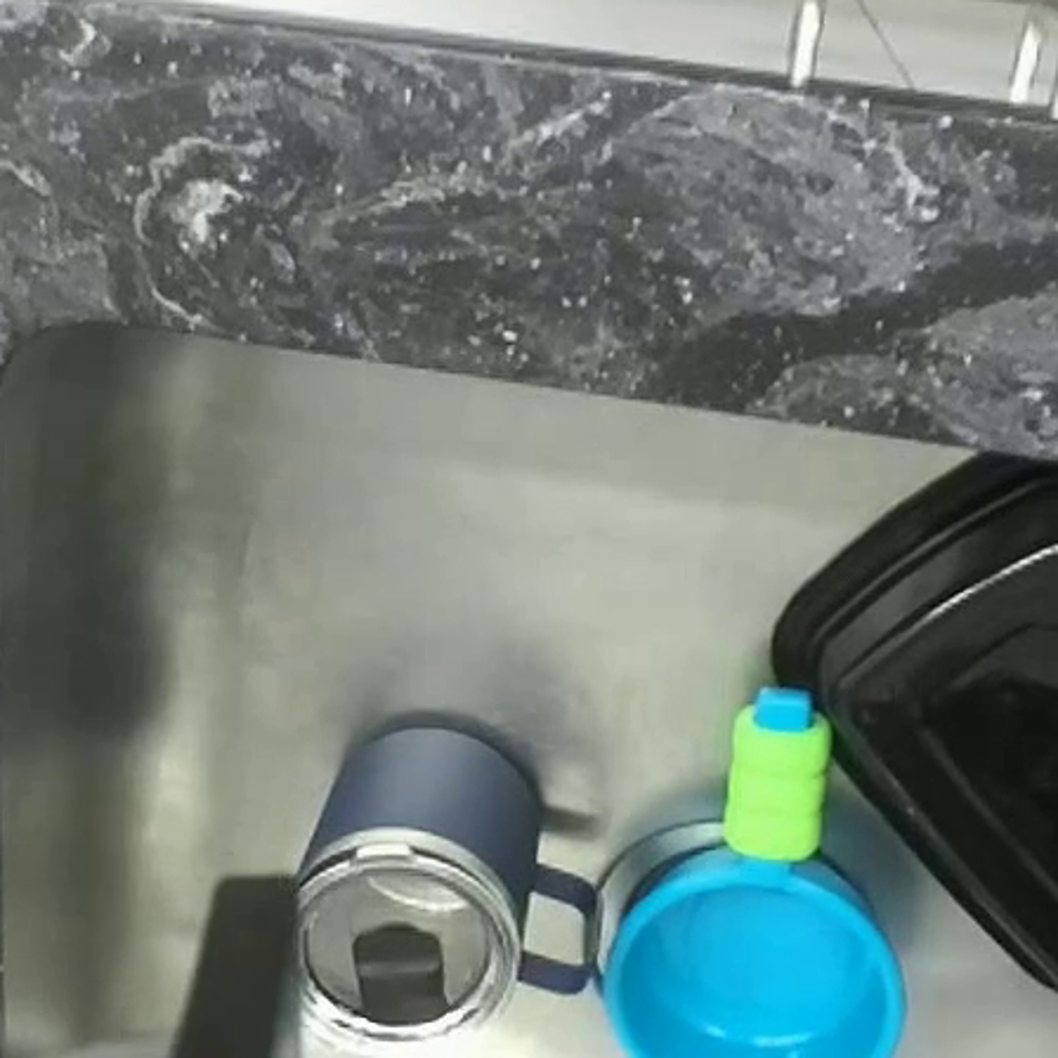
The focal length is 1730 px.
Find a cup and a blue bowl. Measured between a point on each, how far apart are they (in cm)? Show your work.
Cup: pixel (423, 879), depth ~ 62.3 cm
Blue bowl: pixel (749, 962), depth ~ 72.0 cm
Difference across the image ~ 14.0 cm
Depth difference = 72.0 - 62.3 = 9.7 cm
Total distance = sqrt(difference across the image**2 + depth difference**2) = sqrt(14.0**2 + 9.7**2) = 17.0 cm
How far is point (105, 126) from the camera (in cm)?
47.7
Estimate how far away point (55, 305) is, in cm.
50.2
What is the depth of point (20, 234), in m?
0.494
